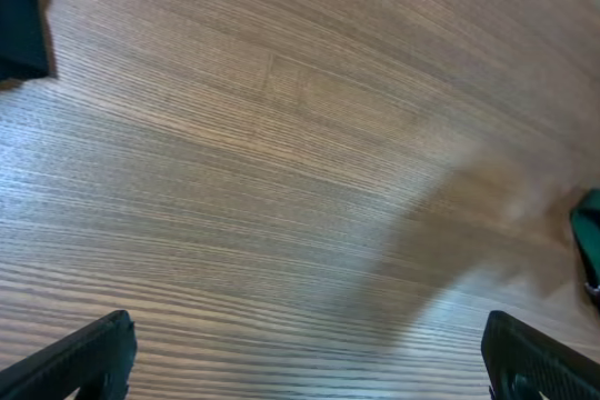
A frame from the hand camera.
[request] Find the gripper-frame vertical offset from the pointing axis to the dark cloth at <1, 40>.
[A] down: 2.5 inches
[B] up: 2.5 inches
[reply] B
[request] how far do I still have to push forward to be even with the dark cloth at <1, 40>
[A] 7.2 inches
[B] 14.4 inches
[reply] A
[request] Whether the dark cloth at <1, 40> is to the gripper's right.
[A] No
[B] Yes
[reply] A
